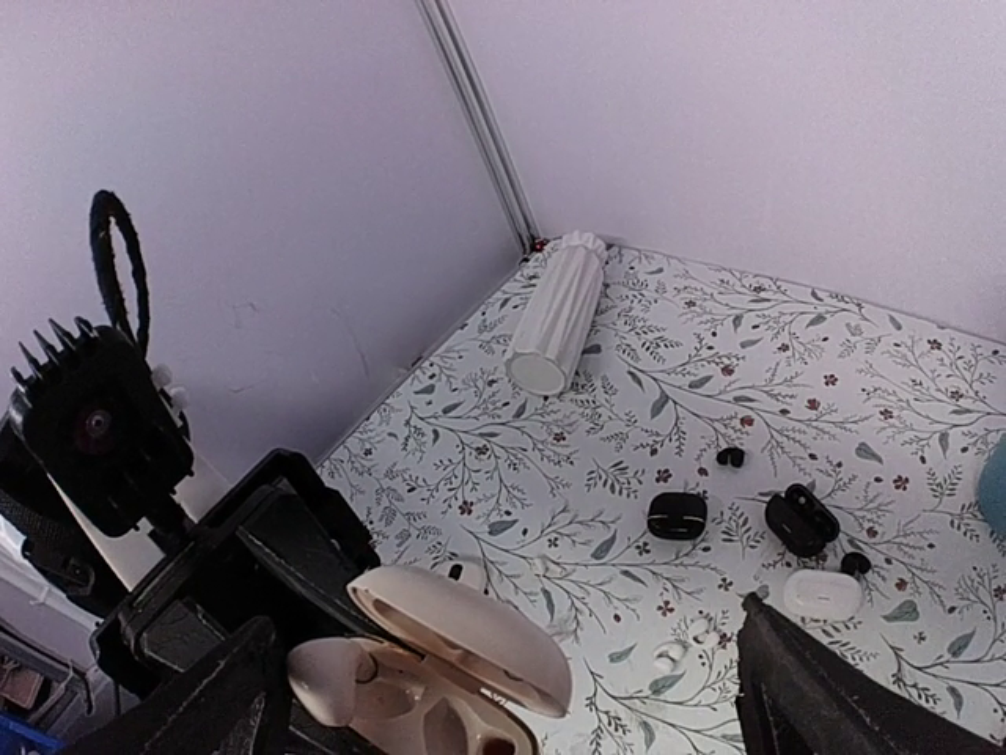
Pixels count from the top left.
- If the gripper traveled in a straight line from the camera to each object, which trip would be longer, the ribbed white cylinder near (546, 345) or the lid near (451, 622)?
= the ribbed white cylinder
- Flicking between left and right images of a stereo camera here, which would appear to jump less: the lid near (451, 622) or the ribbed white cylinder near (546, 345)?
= the ribbed white cylinder
